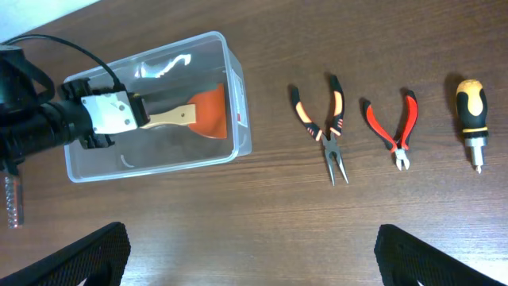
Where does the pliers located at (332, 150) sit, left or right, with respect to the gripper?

right

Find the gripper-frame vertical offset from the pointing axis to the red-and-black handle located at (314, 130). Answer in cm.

down: 7.6 cm

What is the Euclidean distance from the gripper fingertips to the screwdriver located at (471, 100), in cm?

36.9 cm

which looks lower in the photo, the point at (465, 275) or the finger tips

the point at (465, 275)

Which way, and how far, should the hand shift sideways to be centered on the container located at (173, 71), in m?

left: 0.144 m

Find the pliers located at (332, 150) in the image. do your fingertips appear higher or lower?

lower

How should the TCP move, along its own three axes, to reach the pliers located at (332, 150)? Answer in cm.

right: 11.9 cm, then down: 10.1 cm, then forward: 27.8 cm

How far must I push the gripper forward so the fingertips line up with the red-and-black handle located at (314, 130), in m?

0.295 m

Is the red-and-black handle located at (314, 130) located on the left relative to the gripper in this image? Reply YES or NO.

NO

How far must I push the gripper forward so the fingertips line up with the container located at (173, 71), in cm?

40.1 cm

